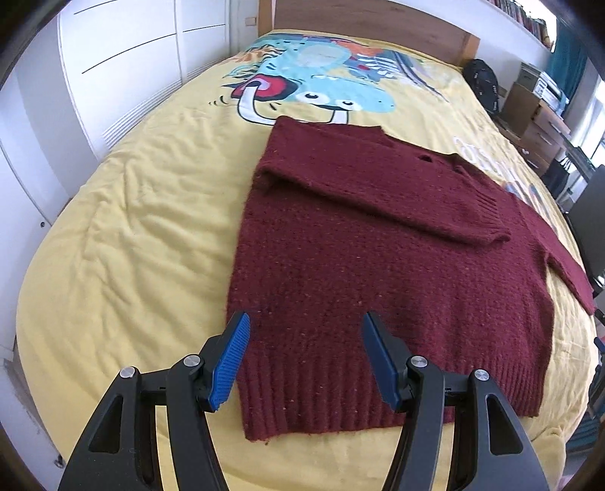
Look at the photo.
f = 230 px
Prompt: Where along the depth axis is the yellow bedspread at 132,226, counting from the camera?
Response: It's 26.5 centimeters away.

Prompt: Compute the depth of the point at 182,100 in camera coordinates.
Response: 50.3 centimeters or so.

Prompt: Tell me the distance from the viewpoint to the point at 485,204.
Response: It's 30.9 centimeters away.

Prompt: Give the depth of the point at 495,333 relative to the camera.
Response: The depth is 20.6 centimeters.

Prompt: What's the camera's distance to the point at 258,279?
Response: The depth is 22.2 centimeters.

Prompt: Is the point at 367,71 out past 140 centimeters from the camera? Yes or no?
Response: no

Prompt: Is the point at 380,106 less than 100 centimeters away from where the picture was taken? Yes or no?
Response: yes

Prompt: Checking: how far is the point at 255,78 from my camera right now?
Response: The camera is 54.6 centimeters from the point at 255,78.

